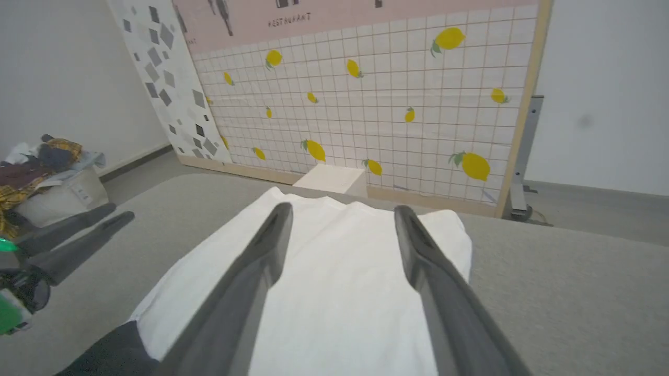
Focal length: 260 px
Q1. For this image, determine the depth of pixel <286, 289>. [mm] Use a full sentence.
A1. The estimated depth of pixel <286, 289> from the camera is 283 mm.

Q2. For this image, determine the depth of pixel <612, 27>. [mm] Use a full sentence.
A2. The estimated depth of pixel <612, 27> from the camera is 578 mm.

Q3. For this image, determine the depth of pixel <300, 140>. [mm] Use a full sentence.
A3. The estimated depth of pixel <300, 140> from the camera is 1035 mm.

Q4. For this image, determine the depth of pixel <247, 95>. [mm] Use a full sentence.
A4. The estimated depth of pixel <247, 95> from the camera is 1051 mm.

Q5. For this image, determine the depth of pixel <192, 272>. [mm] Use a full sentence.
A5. The estimated depth of pixel <192, 272> from the camera is 324 mm.

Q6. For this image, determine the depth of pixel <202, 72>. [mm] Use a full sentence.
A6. The estimated depth of pixel <202, 72> from the camera is 1107 mm.

